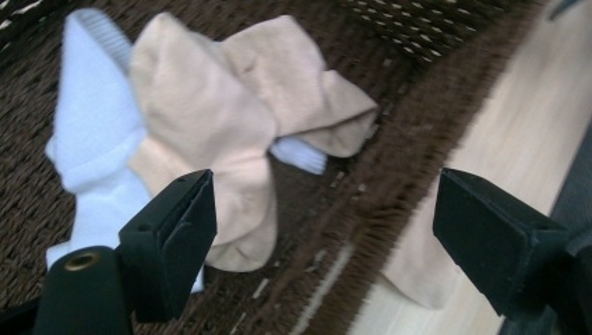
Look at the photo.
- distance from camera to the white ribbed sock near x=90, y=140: 18 cm.
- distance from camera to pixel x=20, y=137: 20 cm.
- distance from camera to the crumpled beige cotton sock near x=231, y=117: 18 cm.
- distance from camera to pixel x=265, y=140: 20 cm.
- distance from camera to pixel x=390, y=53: 26 cm.
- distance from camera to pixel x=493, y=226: 7 cm.
